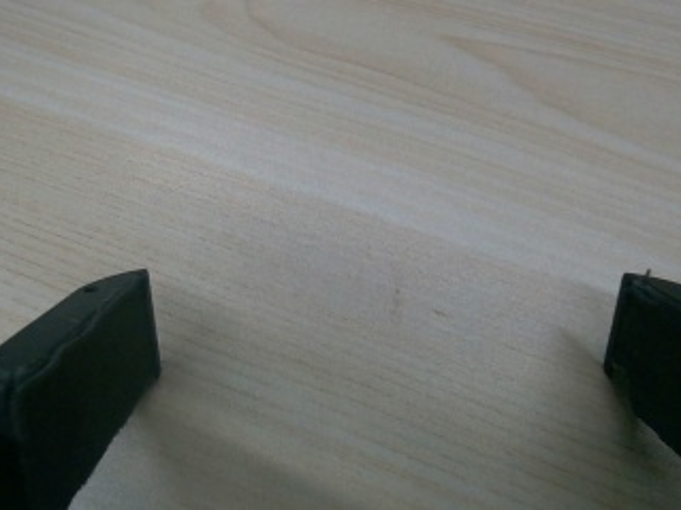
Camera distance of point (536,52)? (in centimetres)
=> Point (536,52) sits about 14.2 centimetres away.
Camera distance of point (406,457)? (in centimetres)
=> Point (406,457) sits about 9.1 centimetres away.
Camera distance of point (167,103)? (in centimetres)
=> Point (167,103) sits about 13.3 centimetres away.
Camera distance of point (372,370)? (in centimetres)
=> Point (372,370) sits about 9.9 centimetres away.
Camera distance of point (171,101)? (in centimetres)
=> Point (171,101) sits about 13.3 centimetres away.
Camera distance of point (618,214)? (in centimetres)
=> Point (618,214) sits about 11.6 centimetres away.
